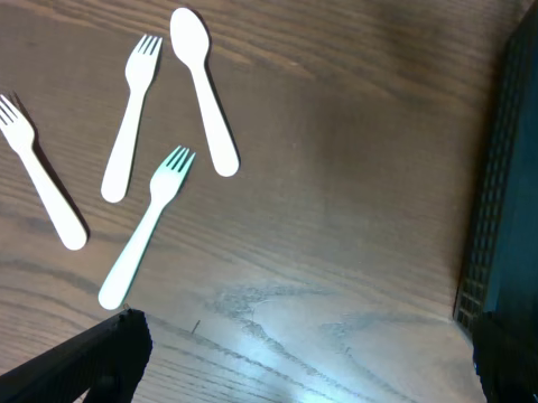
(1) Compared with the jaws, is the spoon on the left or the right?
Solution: left
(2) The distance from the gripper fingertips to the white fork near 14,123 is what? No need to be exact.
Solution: 15 inches
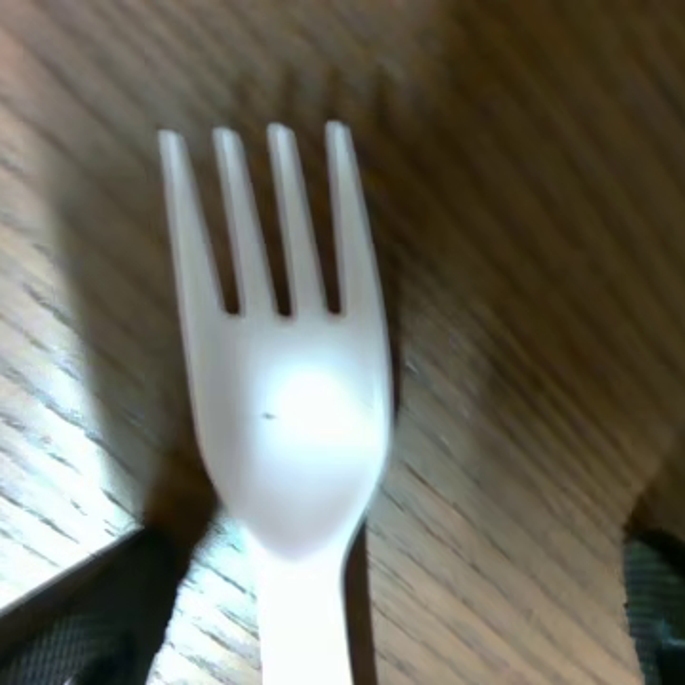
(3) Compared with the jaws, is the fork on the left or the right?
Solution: left
